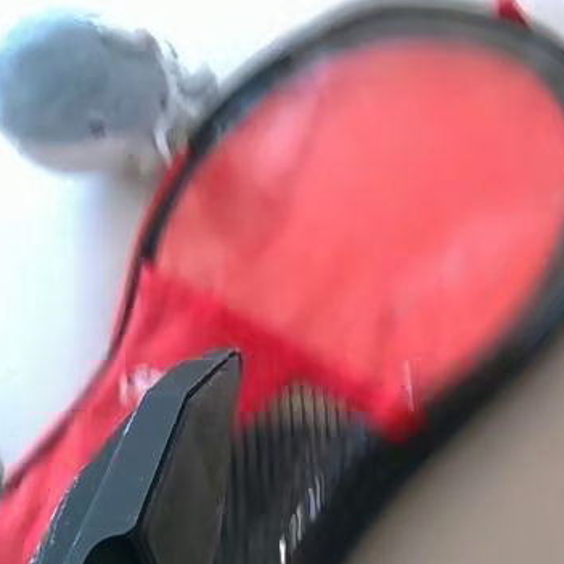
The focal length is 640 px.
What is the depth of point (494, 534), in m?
0.193
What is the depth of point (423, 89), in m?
0.279
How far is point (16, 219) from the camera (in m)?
0.326
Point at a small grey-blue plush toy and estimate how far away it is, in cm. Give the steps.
Position in the image: (87, 94)
Edges: (90, 171), (94, 15)
Size in pixels = √((94 − 90)² + (171 − 15)²) = 156 px
Physical size ≈ 6.3 cm
Depth = focal length × physical size / size in pixels = 640 × 6.3 / 156 = 25.8 cm
